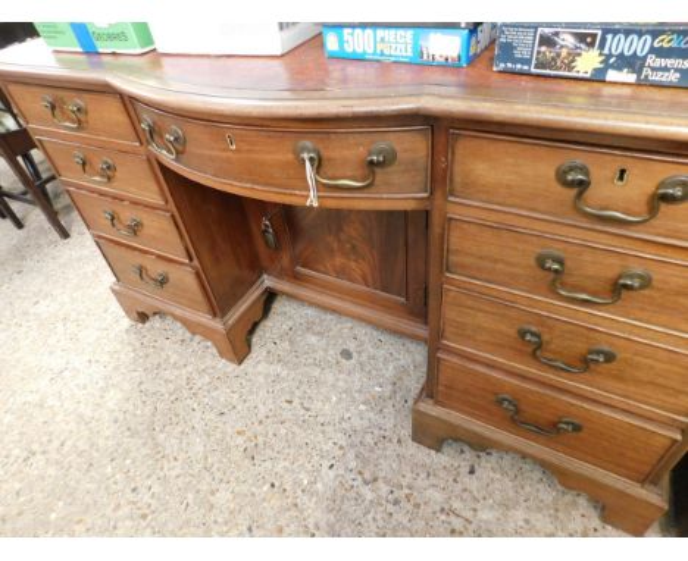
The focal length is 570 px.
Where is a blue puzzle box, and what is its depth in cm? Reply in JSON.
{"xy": [409, 43], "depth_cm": 105.7}
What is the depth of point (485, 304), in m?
1.156
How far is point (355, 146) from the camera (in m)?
1.019
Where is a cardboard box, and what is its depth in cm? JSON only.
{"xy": [231, 37], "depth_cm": 124.9}
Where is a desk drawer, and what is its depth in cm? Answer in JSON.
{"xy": [282, 157], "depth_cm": 109.1}
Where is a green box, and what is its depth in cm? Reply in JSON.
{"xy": [97, 37], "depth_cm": 139.4}
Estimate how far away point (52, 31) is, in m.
1.436
